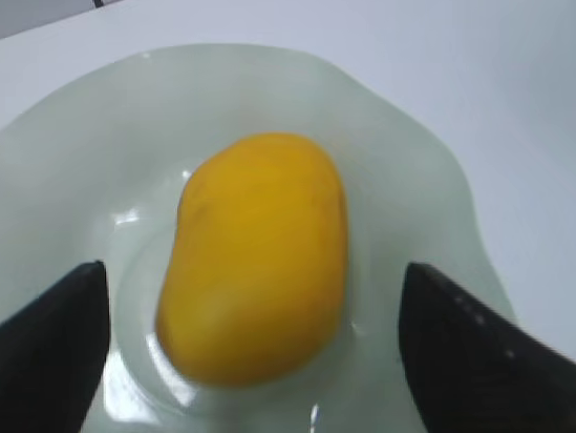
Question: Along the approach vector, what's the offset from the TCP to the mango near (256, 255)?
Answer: 2.2 inches from the fingertips.

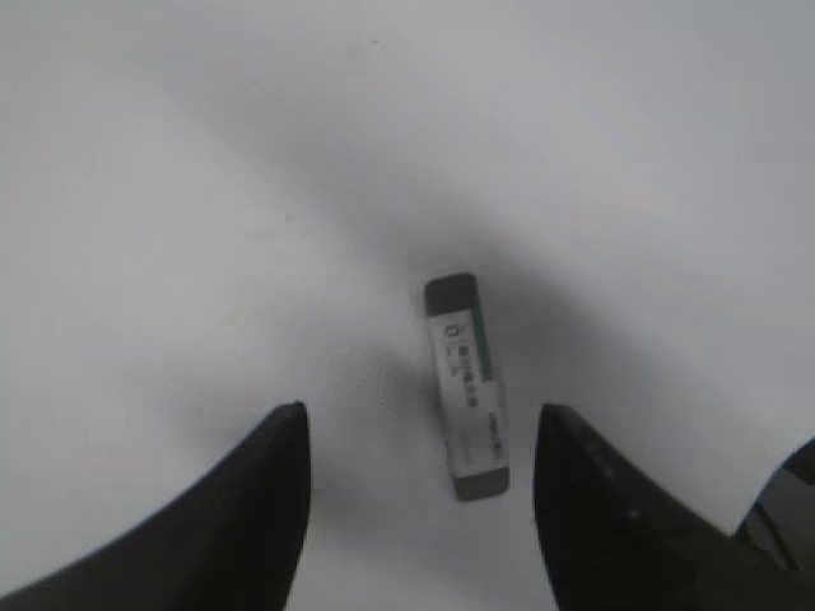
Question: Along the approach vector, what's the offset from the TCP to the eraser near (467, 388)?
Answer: 2.1 inches from the fingertips.

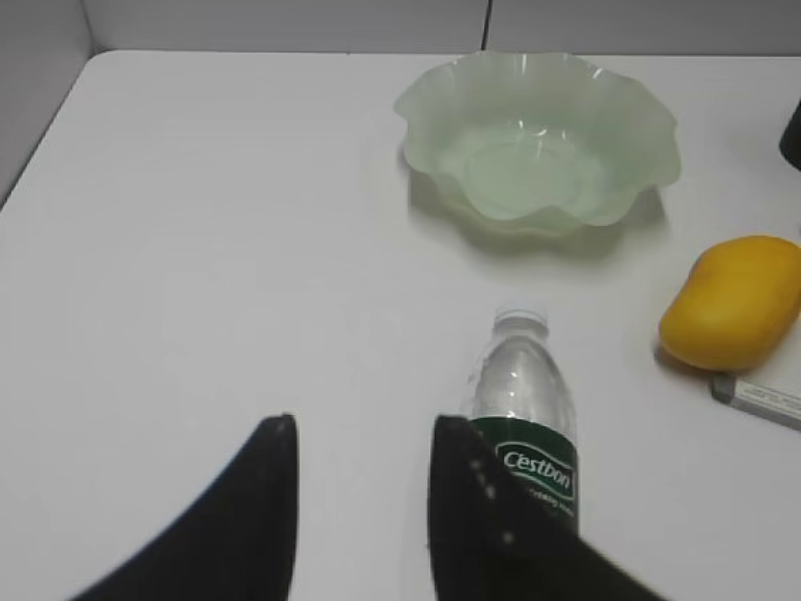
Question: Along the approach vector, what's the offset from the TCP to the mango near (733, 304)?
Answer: 10.8 inches from the fingertips.

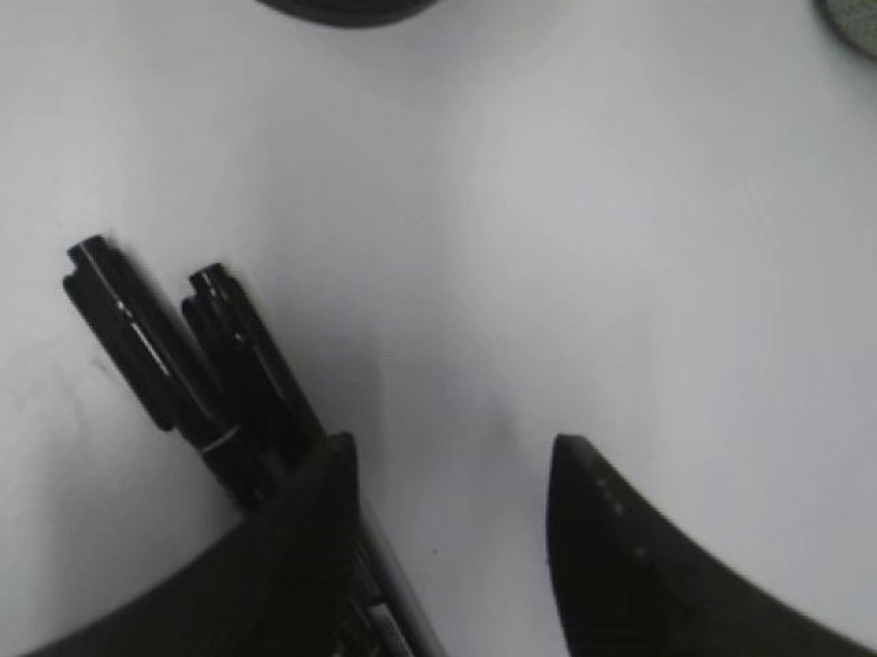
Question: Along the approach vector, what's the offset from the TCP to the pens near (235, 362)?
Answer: 1.4 inches from the fingertips.

